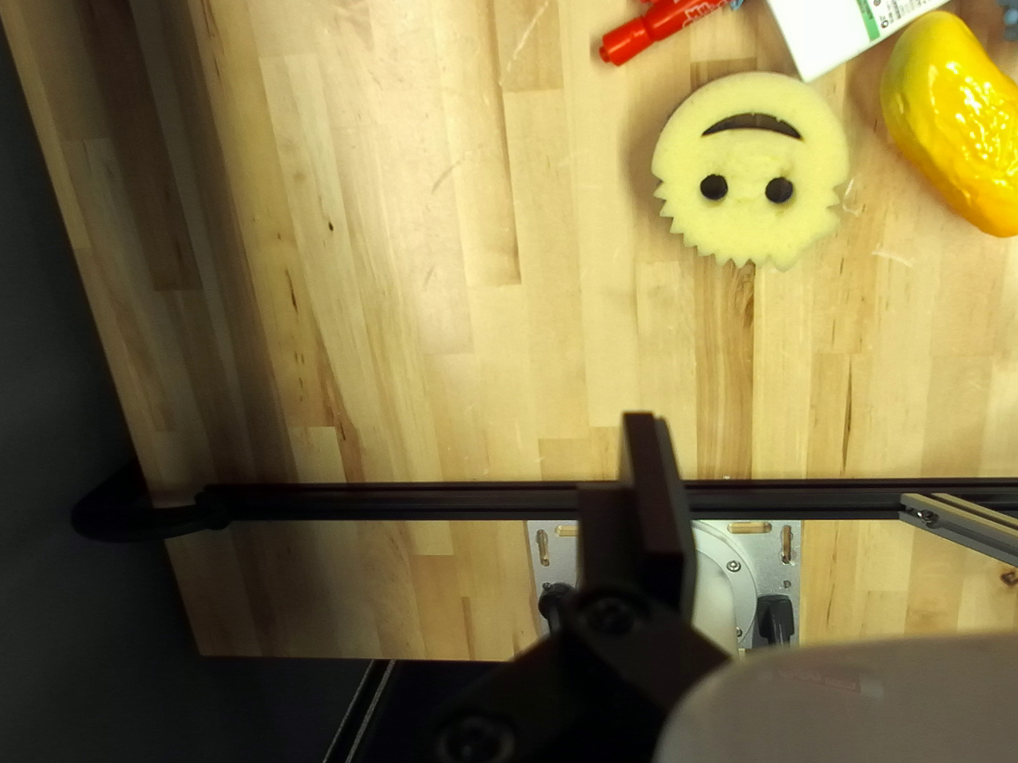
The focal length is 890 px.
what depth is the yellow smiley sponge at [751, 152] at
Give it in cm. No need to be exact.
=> Depth: 47 centimetres.
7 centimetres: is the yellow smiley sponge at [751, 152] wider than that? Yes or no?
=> yes
